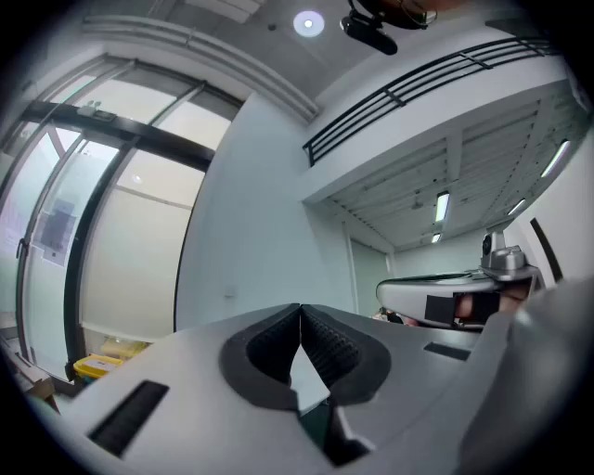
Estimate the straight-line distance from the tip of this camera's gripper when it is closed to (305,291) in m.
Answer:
1.472

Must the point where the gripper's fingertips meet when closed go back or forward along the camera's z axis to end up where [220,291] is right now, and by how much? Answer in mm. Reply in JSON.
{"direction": "forward", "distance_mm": 790}

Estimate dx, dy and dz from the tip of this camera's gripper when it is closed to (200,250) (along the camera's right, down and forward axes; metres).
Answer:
(-0.710, 0.049, 0.767)

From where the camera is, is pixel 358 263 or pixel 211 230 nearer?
pixel 211 230

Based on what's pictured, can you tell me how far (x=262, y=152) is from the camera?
5.244ft

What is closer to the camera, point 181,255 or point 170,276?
point 181,255

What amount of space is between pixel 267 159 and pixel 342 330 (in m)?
1.927

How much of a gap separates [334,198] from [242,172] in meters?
1.536

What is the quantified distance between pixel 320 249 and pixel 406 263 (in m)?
5.071

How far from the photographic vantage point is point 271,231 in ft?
4.539

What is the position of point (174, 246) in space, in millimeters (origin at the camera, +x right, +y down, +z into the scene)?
(-1077, 92, 987)

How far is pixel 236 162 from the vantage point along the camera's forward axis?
1.285 meters

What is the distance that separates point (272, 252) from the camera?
1318mm

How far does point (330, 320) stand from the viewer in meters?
0.074

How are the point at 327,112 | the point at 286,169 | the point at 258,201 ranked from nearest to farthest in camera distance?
the point at 258,201 → the point at 286,169 → the point at 327,112

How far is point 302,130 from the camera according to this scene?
8.684 feet

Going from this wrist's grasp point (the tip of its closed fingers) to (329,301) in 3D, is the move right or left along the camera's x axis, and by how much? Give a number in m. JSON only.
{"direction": "right", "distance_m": 0.403}

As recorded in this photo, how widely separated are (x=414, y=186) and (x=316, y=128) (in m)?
2.215

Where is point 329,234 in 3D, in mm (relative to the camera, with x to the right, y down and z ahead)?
(472, -24, 2133)

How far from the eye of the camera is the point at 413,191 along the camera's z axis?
1963 millimetres

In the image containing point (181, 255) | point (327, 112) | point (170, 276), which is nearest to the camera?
point (181, 255)

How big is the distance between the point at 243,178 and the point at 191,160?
65.7 centimetres

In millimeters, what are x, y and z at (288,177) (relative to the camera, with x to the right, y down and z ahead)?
(-140, -791, 1813)

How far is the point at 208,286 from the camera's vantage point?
2.794 ft

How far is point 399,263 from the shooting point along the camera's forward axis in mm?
4988

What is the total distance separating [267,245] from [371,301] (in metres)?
3.202

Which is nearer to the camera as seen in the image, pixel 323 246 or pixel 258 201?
pixel 258 201
